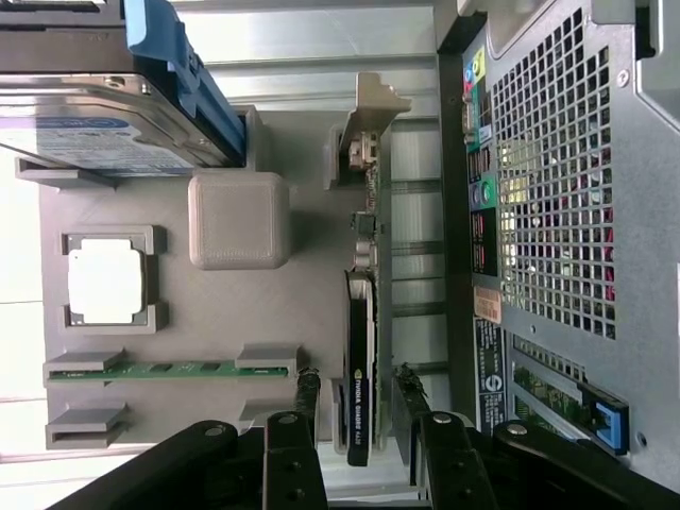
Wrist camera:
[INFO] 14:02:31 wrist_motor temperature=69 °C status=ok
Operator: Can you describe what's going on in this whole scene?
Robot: A black two-fingered gripper reaches in from the bottom toward a grey holder with computer parts slotted into it, including a graphics card, a hard drive with a blue bracket, a processor and a green memory stick. On the right is a metal computer case with a mesh grille and labelled ports. The holder rests on a pale, ridged surface.
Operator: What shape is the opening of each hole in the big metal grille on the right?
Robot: Square
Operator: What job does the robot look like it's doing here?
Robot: Picking up or placing a graphics card
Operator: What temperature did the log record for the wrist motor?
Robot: The log recorded a wrist motor temperature of 69 °C.
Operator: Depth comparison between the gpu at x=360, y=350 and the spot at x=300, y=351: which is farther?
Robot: The spot at x=300, y=351.
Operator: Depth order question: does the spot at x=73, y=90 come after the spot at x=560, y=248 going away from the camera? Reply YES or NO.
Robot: NO.
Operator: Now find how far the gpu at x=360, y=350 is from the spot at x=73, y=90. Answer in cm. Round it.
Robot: 14 centimeters.
